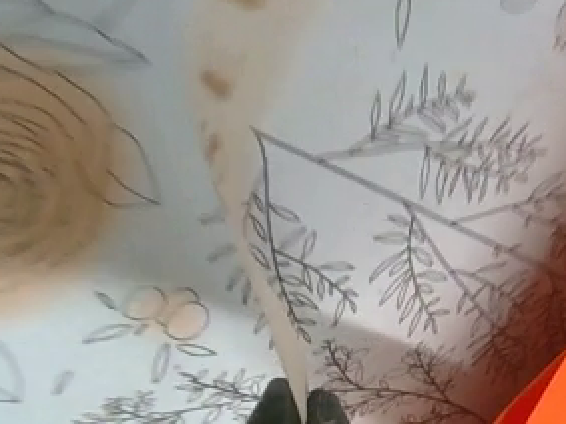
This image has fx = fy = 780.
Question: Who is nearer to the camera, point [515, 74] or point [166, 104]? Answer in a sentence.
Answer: Of point [515, 74] and point [166, 104], the one in front from the camera's view is point [166, 104].

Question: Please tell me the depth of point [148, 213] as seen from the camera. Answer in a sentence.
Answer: From the lens, point [148, 213] is about 13.3 cm away.

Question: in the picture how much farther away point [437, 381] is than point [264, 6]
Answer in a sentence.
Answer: How much farther point [437, 381] is than point [264, 6] from the camera: 7.4 cm.

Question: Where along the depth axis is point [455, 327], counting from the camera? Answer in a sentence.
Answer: Point [455, 327] appears at a camera distance of 18.7 cm.

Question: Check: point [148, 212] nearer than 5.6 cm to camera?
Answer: no

